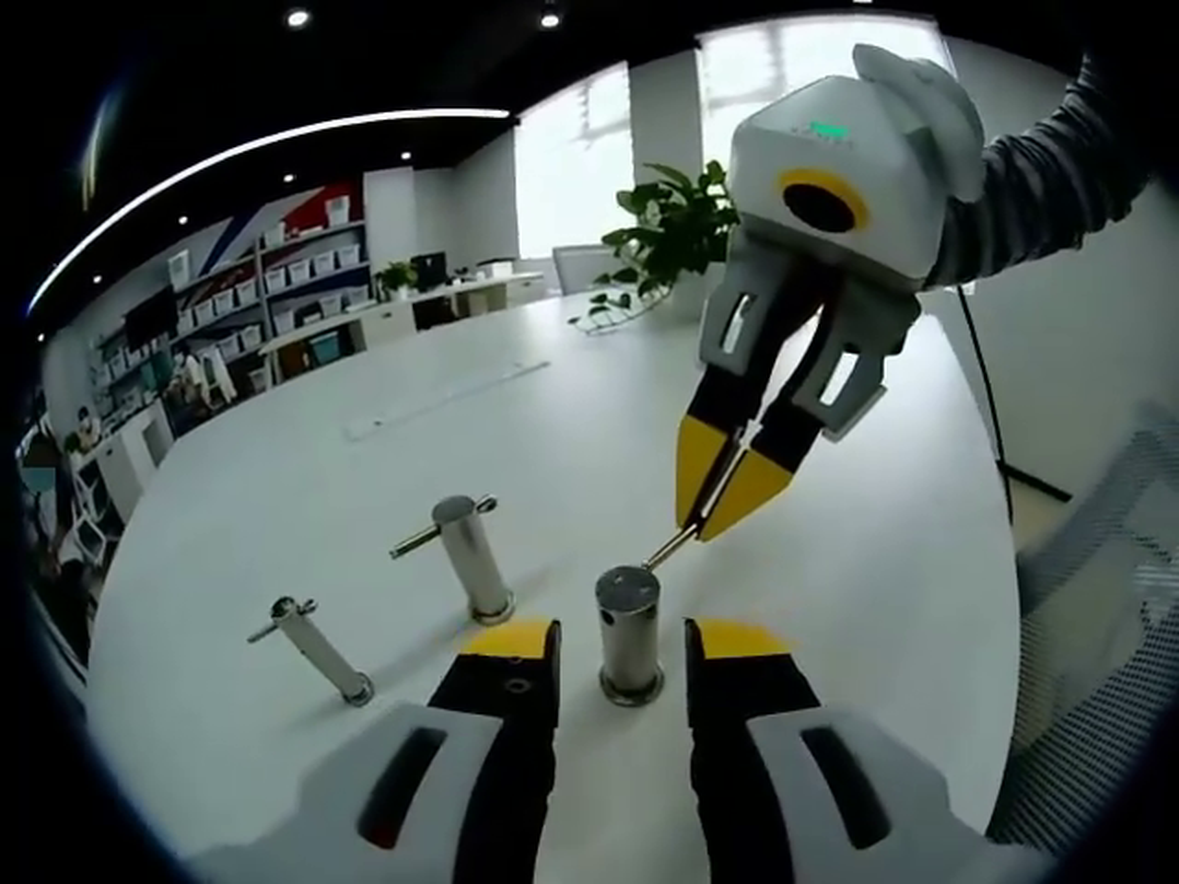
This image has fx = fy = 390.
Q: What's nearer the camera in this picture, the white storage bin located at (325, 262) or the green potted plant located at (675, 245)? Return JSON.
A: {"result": "green potted plant"}
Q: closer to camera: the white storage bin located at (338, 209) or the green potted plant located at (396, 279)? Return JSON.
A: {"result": "green potted plant"}
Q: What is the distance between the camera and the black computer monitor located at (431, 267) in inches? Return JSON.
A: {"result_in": 123.2}
